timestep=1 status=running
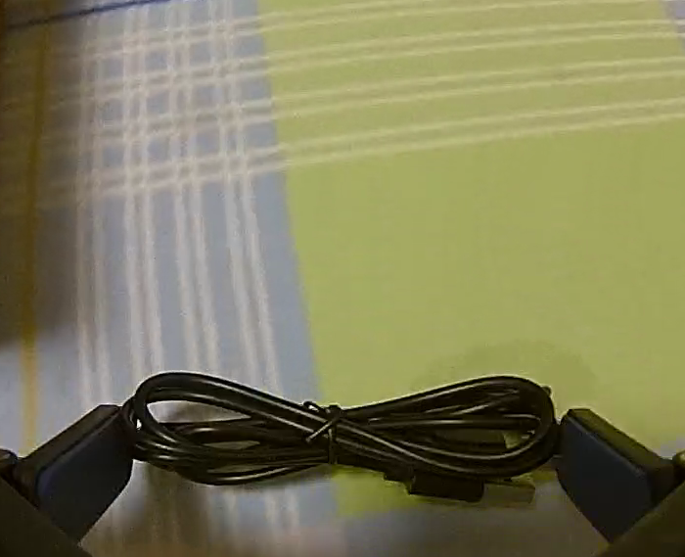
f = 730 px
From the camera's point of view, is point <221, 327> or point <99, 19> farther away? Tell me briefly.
Point <99, 19>, it's more distant.
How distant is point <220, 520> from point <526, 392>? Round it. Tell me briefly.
Estimated: 8 centimetres.
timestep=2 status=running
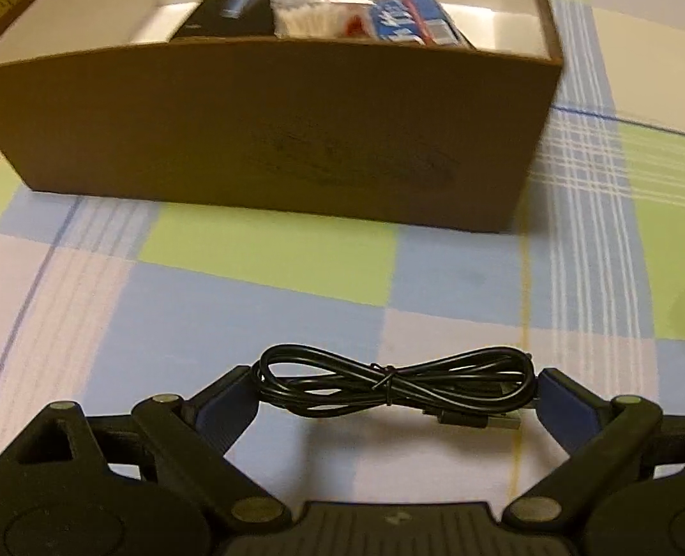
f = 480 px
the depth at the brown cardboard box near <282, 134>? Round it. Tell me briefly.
Depth: 21 centimetres.
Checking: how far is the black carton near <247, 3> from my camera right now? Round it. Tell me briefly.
Its depth is about 31 centimetres.
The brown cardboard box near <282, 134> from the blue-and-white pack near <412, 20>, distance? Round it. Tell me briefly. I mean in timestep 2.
roughly 14 centimetres
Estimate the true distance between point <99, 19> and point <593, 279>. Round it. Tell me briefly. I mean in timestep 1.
~18 centimetres
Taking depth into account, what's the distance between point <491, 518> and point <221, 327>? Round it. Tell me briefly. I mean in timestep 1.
That's roughly 8 centimetres.
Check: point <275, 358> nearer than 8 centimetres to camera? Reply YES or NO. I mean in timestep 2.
NO
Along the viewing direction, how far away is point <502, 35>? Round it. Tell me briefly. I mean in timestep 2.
About 30 centimetres from the camera.
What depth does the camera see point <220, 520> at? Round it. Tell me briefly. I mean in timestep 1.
17 centimetres, roughly.
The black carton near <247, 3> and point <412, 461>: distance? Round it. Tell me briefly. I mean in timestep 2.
Best guess: 32 centimetres.
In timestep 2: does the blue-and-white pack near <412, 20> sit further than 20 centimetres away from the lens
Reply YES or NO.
YES
